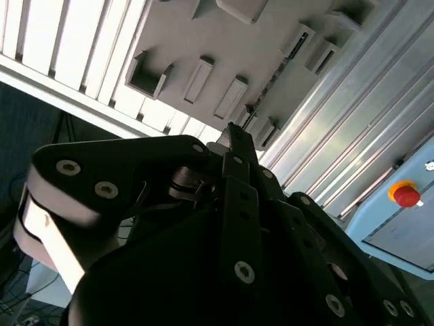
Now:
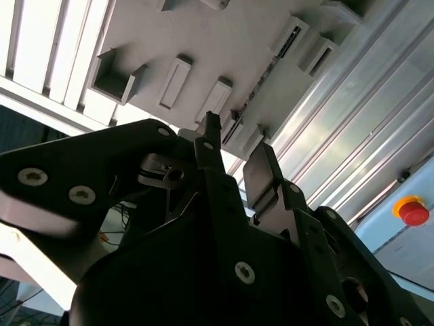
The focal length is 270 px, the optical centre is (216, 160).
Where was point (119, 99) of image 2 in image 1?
[151, 95]
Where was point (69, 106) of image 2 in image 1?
[102, 102]
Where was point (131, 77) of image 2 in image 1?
[163, 75]
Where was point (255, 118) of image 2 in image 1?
[267, 112]
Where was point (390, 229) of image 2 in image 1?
[386, 211]
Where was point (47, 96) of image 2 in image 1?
[84, 93]
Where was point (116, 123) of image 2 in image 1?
[143, 118]
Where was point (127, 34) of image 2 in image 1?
[157, 39]
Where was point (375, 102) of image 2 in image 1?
[372, 98]
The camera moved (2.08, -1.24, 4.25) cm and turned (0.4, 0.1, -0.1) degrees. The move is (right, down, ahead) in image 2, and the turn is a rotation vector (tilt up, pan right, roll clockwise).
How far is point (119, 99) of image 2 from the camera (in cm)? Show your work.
Match in image 1: (151, 95)
Lens distortion: small
Corrected for the turn = (151, 95) rotated by (-0.4, -0.1, 0.1) degrees = (151, 97)
Shift in x = 151 - 119 = 32 px
Pixels from centre = 151 - 216 = -65 px
Depth = (focal length * move right - pixels from centre * move ahead) / shift = (270 * 2.08 - (-65) * 4.25) / 32 = (561.6 - (-276.25)) / 32 = 837.85 / 32 = 26.2 cm
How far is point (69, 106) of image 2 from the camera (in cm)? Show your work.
Match in image 1: (102, 102)
Lens distortion: small
Corrected for the turn = (102, 102) rotated by (-0.4, -0.1, 0.1) degrees = (102, 104)
Shift in x = 102 - 69 = 33 px
Pixels from centre = 102 - 216 = -114 px
Depth = (focal length * move right - pixels from centre * move ahead) / shift = (270 * 2.08 - (-114) * 4.25) / 33 = (561.6 - (-484.5)) / 33 = 1046.1 / 33 = 31.7 cm
